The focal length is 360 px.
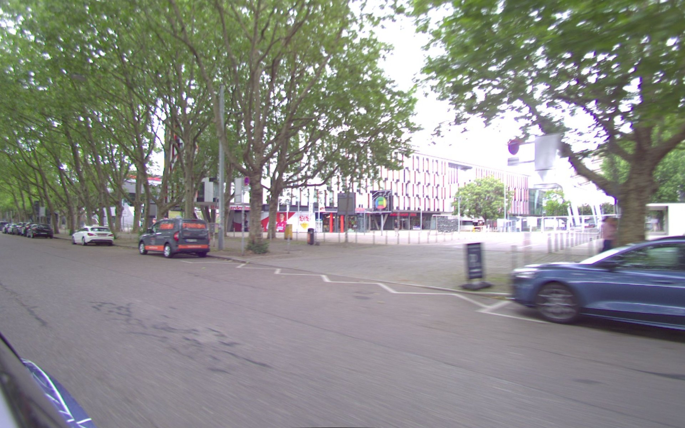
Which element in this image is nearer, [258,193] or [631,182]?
[631,182]

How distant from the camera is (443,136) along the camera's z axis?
689 inches

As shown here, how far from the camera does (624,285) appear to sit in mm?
5271

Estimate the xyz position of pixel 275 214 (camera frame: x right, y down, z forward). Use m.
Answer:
(-4.80, 0.10, 27.98)

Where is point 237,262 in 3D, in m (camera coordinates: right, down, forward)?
(-4.22, 2.06, 15.10)

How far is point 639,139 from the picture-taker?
42.1ft

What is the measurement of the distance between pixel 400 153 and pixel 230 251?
1244 centimetres

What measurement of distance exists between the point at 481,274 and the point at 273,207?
63.4 ft

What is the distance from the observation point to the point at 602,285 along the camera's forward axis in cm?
545

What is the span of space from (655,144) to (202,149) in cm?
3917

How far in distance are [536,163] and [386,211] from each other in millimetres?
32509

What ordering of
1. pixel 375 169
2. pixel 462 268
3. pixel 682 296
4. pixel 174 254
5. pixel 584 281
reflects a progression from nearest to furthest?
pixel 682 296, pixel 584 281, pixel 462 268, pixel 174 254, pixel 375 169

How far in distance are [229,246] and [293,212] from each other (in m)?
34.7

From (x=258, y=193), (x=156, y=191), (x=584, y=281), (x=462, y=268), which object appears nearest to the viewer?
(x=584, y=281)

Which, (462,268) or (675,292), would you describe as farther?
(462,268)

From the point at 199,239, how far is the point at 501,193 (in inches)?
2720

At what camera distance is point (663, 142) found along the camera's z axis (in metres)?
13.9

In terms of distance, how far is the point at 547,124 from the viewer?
53.8 ft

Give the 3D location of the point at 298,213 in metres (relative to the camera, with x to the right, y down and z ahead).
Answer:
(-6.29, 0.12, 57.19)

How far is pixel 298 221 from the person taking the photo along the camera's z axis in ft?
190

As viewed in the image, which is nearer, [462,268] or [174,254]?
[462,268]

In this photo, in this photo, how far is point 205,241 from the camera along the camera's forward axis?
54.1 feet

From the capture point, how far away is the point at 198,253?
16247 mm
